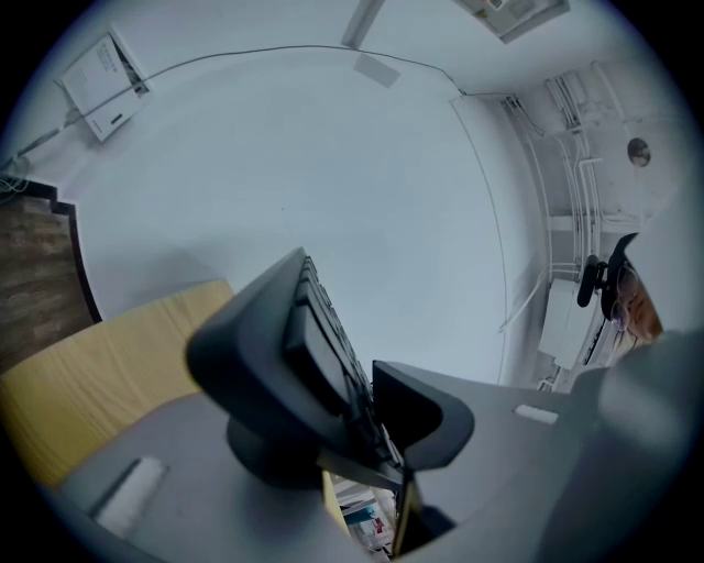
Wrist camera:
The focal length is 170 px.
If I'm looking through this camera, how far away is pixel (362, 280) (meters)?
About 0.312 m

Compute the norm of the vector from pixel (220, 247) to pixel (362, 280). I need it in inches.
About 10.2 in

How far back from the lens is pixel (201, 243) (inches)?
About 9.0 in

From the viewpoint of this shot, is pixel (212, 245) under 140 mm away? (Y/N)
N

